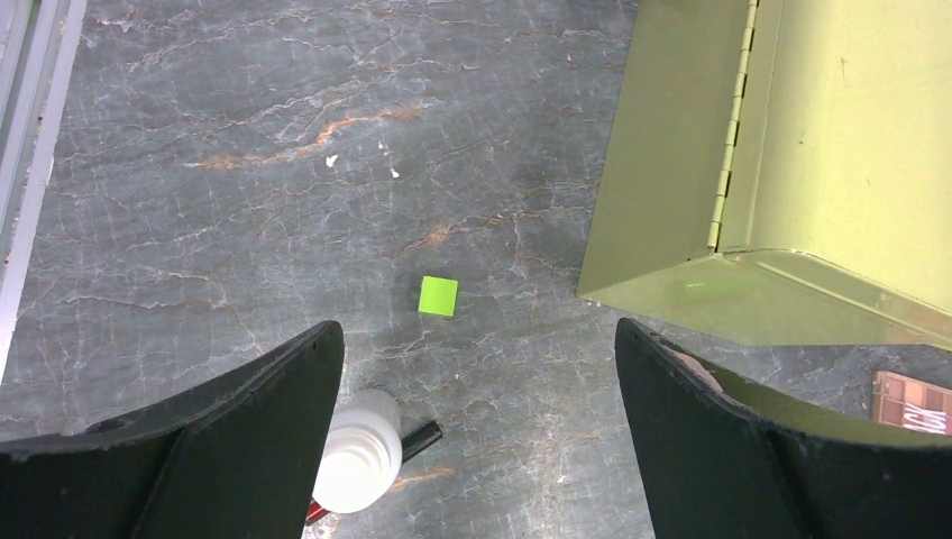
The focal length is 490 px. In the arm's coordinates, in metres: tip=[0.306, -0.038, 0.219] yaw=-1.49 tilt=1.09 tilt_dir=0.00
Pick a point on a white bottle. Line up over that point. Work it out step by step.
White bottle: at (362, 459)
Going straight down, the gripper lands at: (438, 354)
Error right in the image ≈ -0.039 m
Error up in the image ≈ -0.047 m
Image right, in the arm's axes = (cos(yaw), sin(yaw)) = (cos(-1.49), sin(-1.49)) = (0.081, -0.997)
Image up, in the arm's axes = (-sin(yaw), cos(yaw)) = (0.997, 0.081)
Move = error right · image right + error up · image up = -0.039 · (0.081, -0.997) + (-0.047) · (0.997, 0.081) = (-0.050, 0.035) m
Target = tip + move = (0.306, -0.038) + (-0.050, 0.035) = (0.256, -0.003) m
Length of the move = √((-0.050)² + 0.035²) = 0.061 m
Lined up to begin with (within 0.02 m)? 0.061 ≥ 0.02, so no
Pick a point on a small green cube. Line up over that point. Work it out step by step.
Small green cube: at (438, 292)
Going straight down, the gripper lands at: (438, 354)
Error right in the image ≈ -0.002 m
Error up in the image ≈ 0.040 m
Image right, in the arm's axes = (cos(yaw), sin(yaw)) = (cos(-1.49), sin(-1.49)) = (0.081, -0.997)
Image up, in the arm's axes = (-sin(yaw), cos(yaw)) = (0.997, 0.081)
Move = error right · image right + error up · image up = -0.002 · (0.081, -0.997) + 0.040 · (0.997, 0.081) = (0.040, 0.005) m
Target = tip + move = (0.306, -0.038) + (0.040, 0.005) = (0.346, -0.033) m
Length of the move = √(0.040² + 0.005²) = 0.040 m
Lined up to begin with (within 0.02 m)? 0.040 ≥ 0.02, so no
